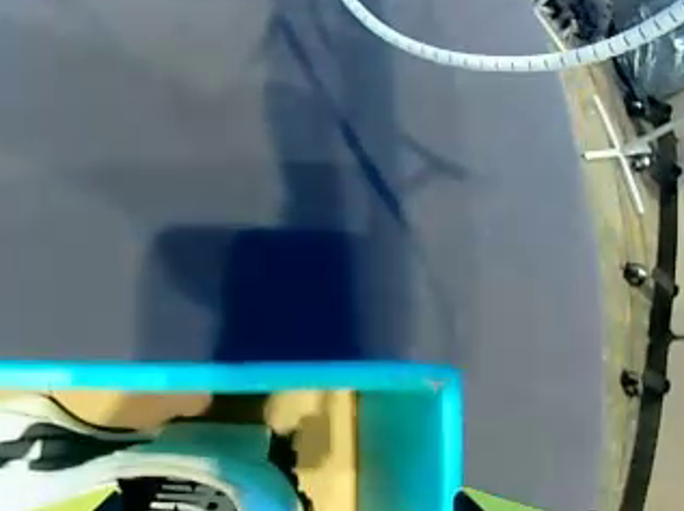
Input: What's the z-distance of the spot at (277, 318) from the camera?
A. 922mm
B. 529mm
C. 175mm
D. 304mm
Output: D
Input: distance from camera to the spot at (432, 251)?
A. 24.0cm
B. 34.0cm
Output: B
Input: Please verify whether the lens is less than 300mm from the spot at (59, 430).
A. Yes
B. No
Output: A
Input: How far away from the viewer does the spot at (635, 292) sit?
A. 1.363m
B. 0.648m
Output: A
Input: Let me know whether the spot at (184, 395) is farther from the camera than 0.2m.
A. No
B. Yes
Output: B
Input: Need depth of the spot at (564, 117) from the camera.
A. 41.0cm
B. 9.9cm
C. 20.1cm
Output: A
